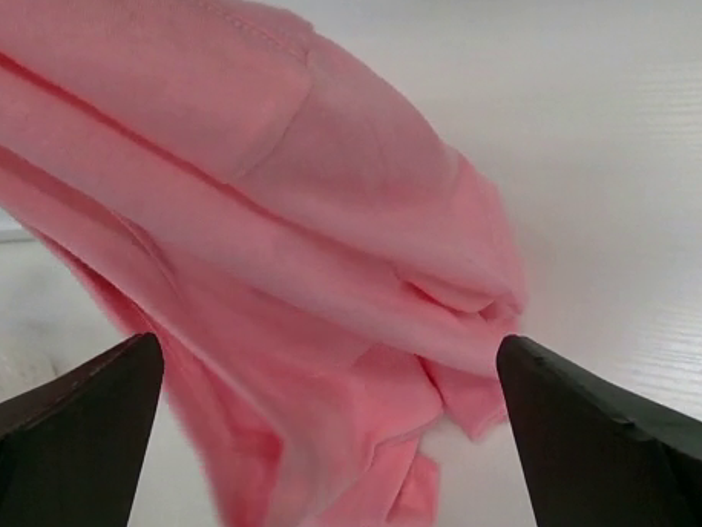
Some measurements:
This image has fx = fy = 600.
Prompt: How distant is the spot at (x=382, y=0) from the spot at (x=68, y=115)?
[a] 16.9cm
[b] 33.7cm
Response: [b]

Prompt: Tell me how far it is between the spot at (x=531, y=29) and the spot at (x=8, y=443).
[a] 37.2cm
[b] 55.7cm
[c] 83.3cm
[d] 124.6cm
Response: [a]

Prompt: Tell me if the spot at (x=68, y=115) is nearer to the camera than 31cm.
[a] No
[b] Yes
Response: [b]

Prompt: Please tell me whether the spot at (x=77, y=229) or the spot at (x=531, y=29) is farther from the camera.
[a] the spot at (x=77, y=229)
[b] the spot at (x=531, y=29)
Response: [b]

Prompt: distance from camera to the spot at (x=624, y=9)?
[a] 16.2cm
[b] 74.8cm
[c] 160.7cm
[d] 34.8cm
Response: [d]

Prompt: Of the two, the spot at (x=526, y=402) and the spot at (x=8, y=443), which is closest to the camera?
[a] the spot at (x=8, y=443)
[b] the spot at (x=526, y=402)
Response: [a]

Prompt: I'd like the distance from the camera to the spot at (x=382, y=0).
[a] 42.9cm
[b] 82.7cm
Response: [a]

